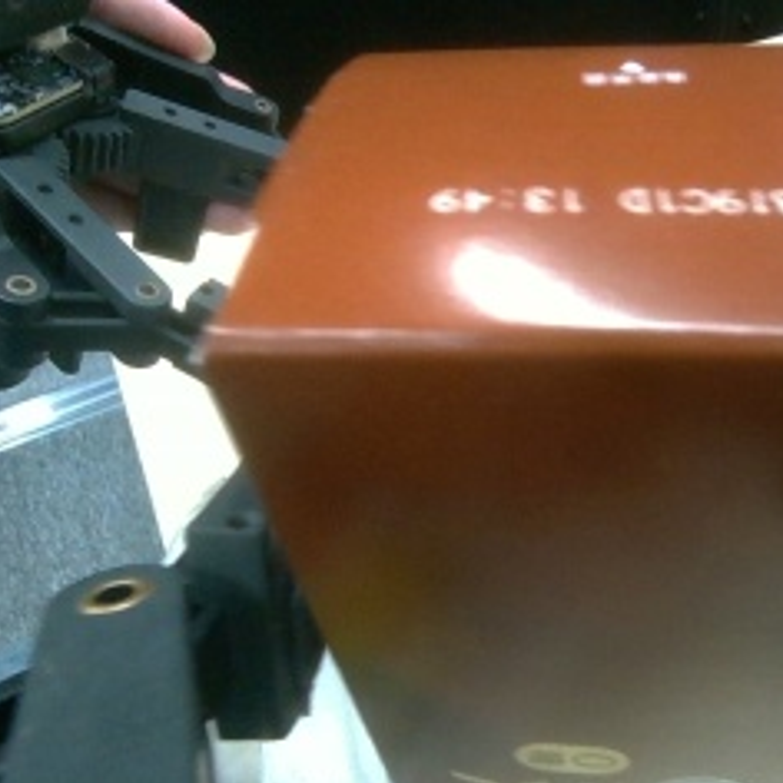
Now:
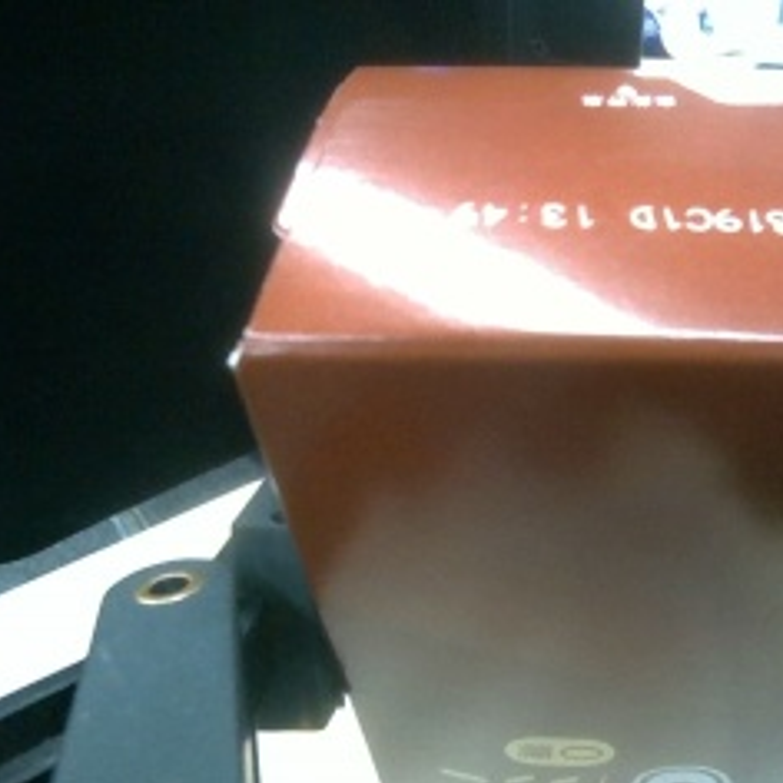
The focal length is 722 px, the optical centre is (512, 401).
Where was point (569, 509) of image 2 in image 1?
moved
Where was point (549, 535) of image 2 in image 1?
moved
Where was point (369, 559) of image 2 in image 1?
moved
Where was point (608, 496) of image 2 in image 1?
moved
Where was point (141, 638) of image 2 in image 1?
on the gripper
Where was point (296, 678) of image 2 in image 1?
on the gripper
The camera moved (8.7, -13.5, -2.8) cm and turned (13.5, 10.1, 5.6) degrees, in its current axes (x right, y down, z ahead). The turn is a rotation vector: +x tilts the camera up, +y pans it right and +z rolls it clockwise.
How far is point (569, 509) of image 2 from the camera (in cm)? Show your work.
In image 1: it moved, so can't triangulate
Estimated depth ≈ 5.7 cm
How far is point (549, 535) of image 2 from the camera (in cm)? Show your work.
In image 1: it moved, so can't triangulate
Estimated depth ≈ 5.9 cm
